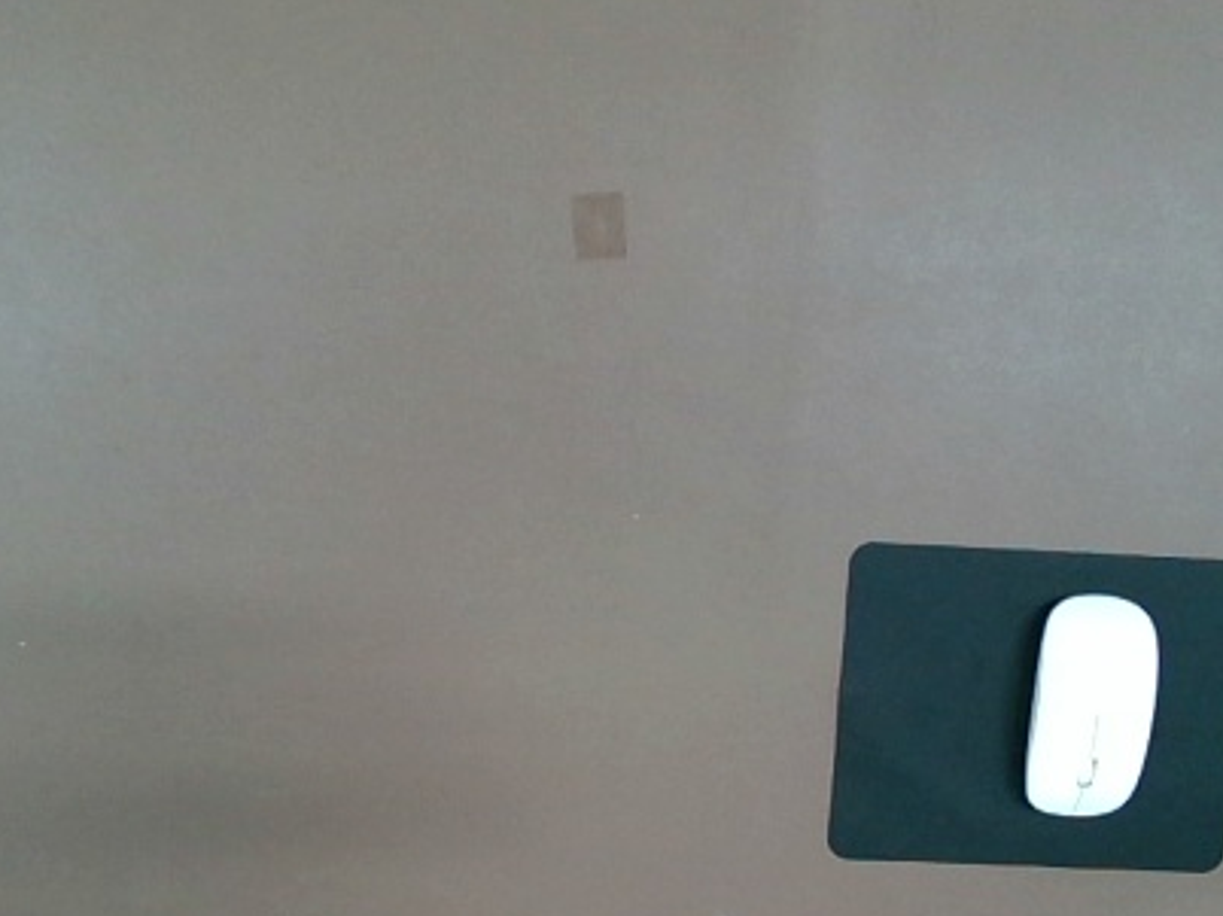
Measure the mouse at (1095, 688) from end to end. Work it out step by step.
True span ≈ 11.0 cm
Endpoints: (1079, 815), (1108, 595)
Span in the image = √((1108 − 1079)² + (815 − 595)²) = 222 px
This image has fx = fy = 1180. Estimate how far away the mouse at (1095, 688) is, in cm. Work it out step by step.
Depth = focal length × true span ÷ span in the image = 1180 × 11.0 ÷ 222 = 58.5 cm
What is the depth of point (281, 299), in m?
0.55
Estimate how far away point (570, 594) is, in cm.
57.7
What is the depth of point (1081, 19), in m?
0.53
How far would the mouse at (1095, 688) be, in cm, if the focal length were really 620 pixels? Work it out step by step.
Depth = focal length × true span ÷ span in the image = 620 × 11.0 ÷ 222 = 30.7 cm
